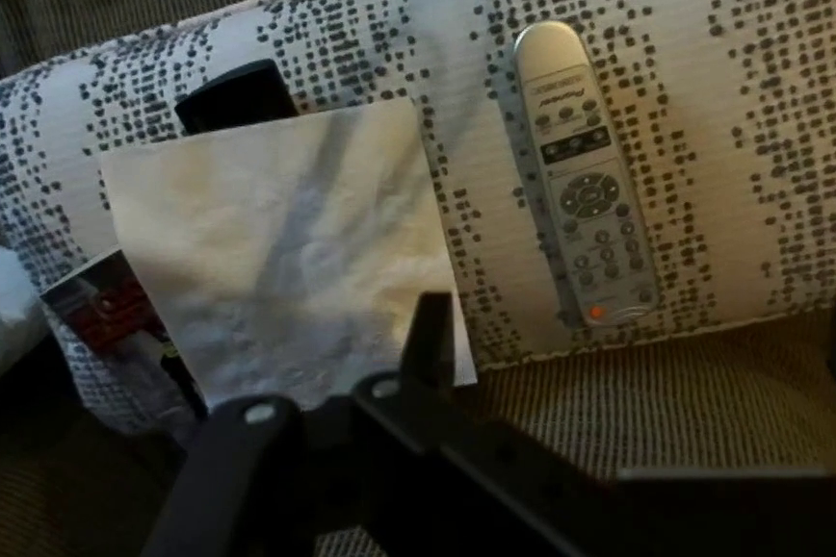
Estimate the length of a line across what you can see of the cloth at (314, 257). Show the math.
Real size ≈ 16.4 cm
Edges: (146, 294), (442, 230)
Size in pixels = sqrt((442 - 146)^2 + (294 - 230)^2) = 303 px
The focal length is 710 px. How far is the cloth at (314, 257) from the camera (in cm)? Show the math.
Depth = focal length * real size / size in pixels = 710 * 16.4 / 303 = 38.4 cm
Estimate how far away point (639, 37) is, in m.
0.365
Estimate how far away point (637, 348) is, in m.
0.457
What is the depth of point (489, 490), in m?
0.085
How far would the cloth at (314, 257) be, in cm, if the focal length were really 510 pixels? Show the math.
Depth = focal length * real size / size in pixels = 510 * 16.4 / 303 = 27.6 cm
